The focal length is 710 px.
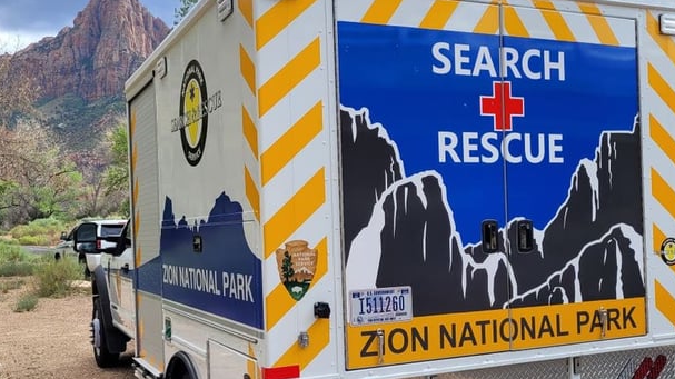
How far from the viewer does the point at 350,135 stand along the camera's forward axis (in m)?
3.49

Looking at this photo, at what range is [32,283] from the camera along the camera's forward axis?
1700cm

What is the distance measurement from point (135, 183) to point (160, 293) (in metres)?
1.29

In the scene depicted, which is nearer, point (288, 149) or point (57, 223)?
point (288, 149)

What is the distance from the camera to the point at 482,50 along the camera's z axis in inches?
151

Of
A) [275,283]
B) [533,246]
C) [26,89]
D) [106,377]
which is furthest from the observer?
[26,89]

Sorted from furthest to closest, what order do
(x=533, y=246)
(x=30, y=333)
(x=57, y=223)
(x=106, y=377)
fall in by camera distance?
(x=57, y=223)
(x=30, y=333)
(x=106, y=377)
(x=533, y=246)

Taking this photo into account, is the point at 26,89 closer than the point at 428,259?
No

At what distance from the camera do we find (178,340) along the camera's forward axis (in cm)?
467

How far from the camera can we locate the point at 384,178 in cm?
355

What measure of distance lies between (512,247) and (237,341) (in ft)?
5.01

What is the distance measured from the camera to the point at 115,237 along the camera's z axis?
7.59 meters

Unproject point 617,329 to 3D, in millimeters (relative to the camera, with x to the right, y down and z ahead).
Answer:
(1570, 788, 4111)

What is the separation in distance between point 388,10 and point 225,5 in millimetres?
837

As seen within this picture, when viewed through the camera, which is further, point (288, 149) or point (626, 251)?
point (626, 251)

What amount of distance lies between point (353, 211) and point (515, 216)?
0.95 meters

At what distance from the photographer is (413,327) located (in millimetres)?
3562

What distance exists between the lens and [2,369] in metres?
8.69

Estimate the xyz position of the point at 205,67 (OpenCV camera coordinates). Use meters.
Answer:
(-0.76, -0.70, 4.04)

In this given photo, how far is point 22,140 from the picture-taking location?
73.6ft

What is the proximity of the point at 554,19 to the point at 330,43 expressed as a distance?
4.51 feet

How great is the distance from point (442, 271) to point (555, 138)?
3.32 feet

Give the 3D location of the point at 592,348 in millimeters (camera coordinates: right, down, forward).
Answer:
(1393, 874, 4004)
